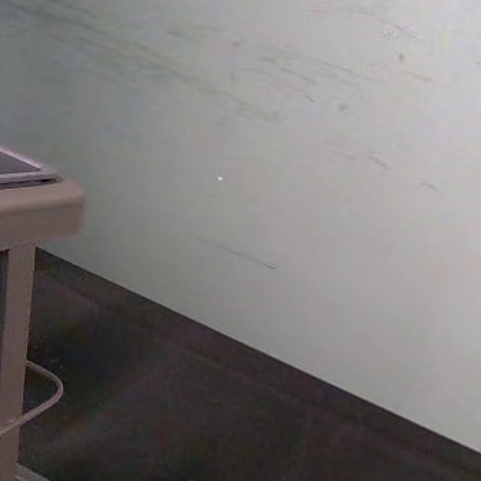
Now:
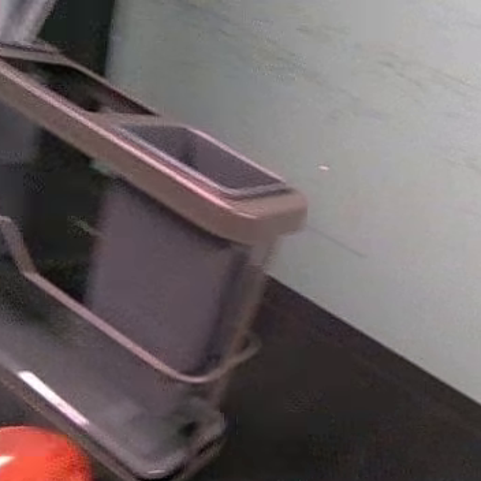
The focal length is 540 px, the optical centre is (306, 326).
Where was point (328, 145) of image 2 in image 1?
[221, 153]
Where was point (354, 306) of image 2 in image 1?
[273, 323]
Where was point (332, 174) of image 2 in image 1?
[229, 184]
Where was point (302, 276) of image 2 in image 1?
[214, 298]
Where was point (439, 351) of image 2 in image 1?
[368, 360]
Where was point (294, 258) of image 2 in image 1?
[200, 280]
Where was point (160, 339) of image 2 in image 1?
out of view
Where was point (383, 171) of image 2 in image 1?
[282, 175]
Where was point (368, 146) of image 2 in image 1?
[263, 150]
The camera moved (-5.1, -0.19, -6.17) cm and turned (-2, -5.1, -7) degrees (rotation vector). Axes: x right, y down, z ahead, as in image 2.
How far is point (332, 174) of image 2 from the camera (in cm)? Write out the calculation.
In image 1: (229, 184)
Lens distortion: small
Without the rotation = (229, 184) rotated by (2, 5.1, 7) degrees = (296, 159)
Shift in x = 296 - 332 = -36 px
Pixels from centre = 296 - 306 = -10 px
Depth = (focal length · move right - pixels from centre · move ahead) / shift = (540 · (-5.1) - (-10) · (-6.17)) / (-36) = (-2754 - 61.7) / (-36) = -2815.7 / (-36) = 78.2 cm
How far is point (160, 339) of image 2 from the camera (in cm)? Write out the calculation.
In image 1: out of view, so can't triangulate
Estimated depth ≈ 24.3 cm
